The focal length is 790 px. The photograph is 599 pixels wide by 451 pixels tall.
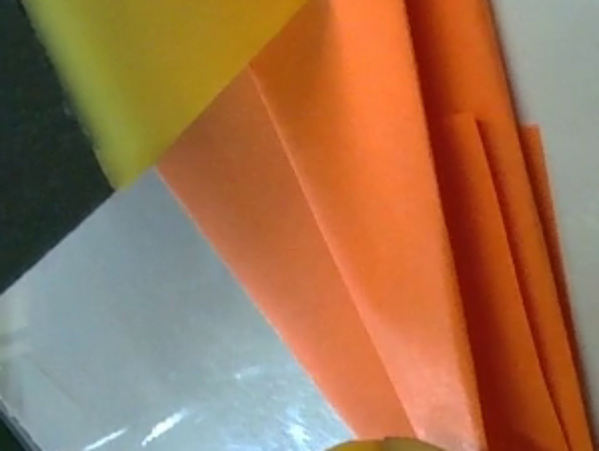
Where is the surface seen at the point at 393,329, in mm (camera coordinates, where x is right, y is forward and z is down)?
(13, 107, 14)

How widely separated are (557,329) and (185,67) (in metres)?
0.05

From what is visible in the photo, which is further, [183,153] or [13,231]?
[183,153]

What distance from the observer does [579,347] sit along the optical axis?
0.09 m

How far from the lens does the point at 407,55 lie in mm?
89

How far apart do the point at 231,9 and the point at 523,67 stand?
0.03m

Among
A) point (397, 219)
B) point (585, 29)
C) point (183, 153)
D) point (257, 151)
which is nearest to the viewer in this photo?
point (585, 29)

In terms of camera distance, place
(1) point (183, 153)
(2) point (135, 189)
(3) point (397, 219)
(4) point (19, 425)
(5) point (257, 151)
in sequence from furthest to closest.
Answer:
(4) point (19, 425)
(2) point (135, 189)
(1) point (183, 153)
(5) point (257, 151)
(3) point (397, 219)

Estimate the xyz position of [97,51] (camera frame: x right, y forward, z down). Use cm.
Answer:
(-2.0, 7.9, -1.7)

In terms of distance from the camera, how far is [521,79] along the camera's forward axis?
82mm

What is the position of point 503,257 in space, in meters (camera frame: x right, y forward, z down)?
(0.024, 0.090, 0.004)

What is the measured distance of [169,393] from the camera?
19.7 centimetres

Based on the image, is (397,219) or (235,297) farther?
(235,297)

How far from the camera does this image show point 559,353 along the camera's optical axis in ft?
0.29

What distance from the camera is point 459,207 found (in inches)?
3.63

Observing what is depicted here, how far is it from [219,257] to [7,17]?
3.18 inches

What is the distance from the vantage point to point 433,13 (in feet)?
0.28

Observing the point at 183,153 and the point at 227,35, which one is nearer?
the point at 227,35

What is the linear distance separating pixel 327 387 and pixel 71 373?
0.15 meters

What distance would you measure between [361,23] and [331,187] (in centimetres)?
2.5

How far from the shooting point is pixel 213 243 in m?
0.15

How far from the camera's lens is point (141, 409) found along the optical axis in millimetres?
217

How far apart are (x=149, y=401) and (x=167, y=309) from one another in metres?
0.04
